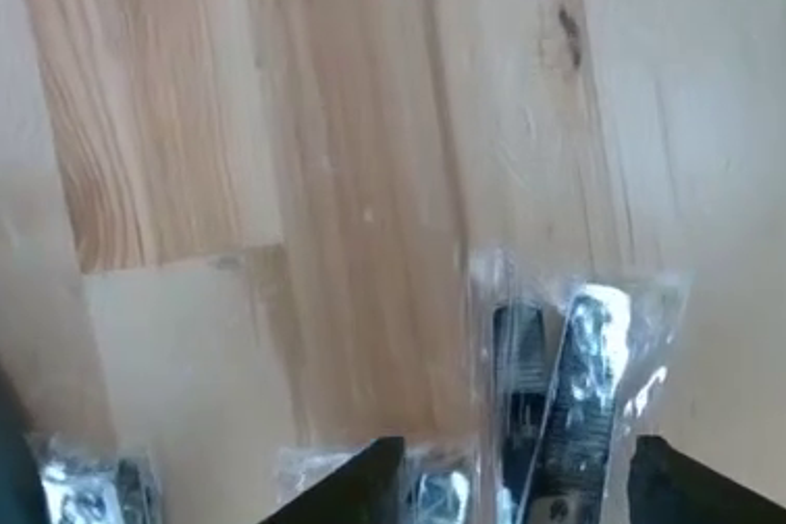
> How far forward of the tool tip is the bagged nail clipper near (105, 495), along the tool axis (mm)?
12mm
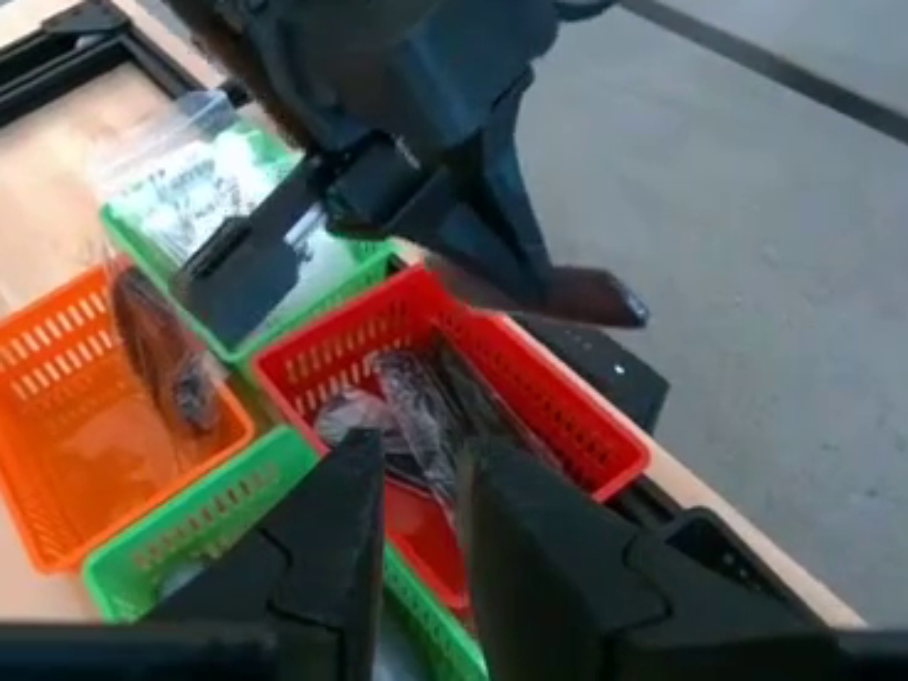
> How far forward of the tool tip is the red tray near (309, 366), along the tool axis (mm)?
273mm
